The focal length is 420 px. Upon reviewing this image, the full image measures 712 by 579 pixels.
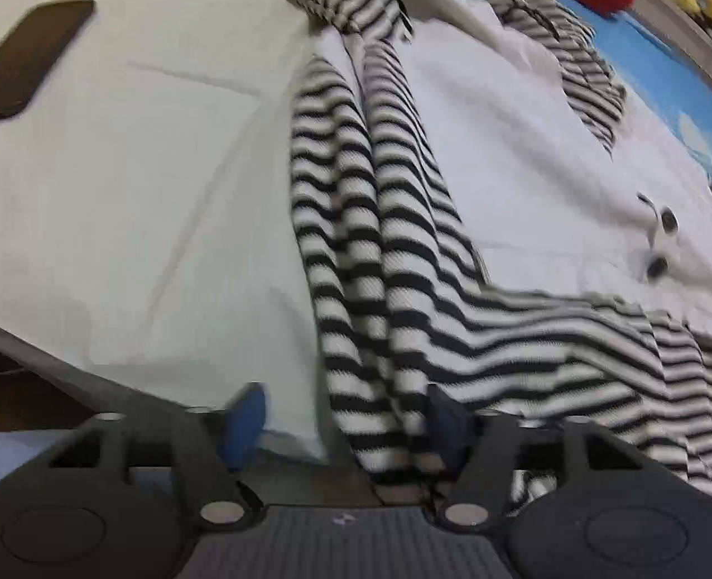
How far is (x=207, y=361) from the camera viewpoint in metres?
0.171

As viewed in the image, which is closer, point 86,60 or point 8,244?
point 8,244

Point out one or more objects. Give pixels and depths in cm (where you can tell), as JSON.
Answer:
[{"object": "blue patterned bed cover", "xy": [654, 80], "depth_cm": 58.8}, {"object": "black phone", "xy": [24, 60]}, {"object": "pale green sheet", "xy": [124, 186], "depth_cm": 19.4}, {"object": "hem", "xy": [387, 420]}]

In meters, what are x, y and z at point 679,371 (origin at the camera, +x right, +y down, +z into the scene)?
(0.232, 0.057, 0.224)

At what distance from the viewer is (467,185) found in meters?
0.264

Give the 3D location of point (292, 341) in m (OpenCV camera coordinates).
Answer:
(-0.029, 0.023, 0.185)

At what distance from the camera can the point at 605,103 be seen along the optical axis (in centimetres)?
39.6

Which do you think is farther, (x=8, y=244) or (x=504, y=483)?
(x=8, y=244)

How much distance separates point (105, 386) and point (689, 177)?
26.27 inches

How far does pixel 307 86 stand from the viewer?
0.255 metres

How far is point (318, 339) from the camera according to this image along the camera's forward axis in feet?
0.611

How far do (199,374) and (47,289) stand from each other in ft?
0.298

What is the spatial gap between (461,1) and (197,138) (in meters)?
0.314

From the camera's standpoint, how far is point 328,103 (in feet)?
0.798

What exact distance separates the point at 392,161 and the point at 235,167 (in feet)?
0.284

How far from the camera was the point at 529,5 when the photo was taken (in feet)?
1.454

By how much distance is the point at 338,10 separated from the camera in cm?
29.9

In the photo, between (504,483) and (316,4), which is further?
(316,4)
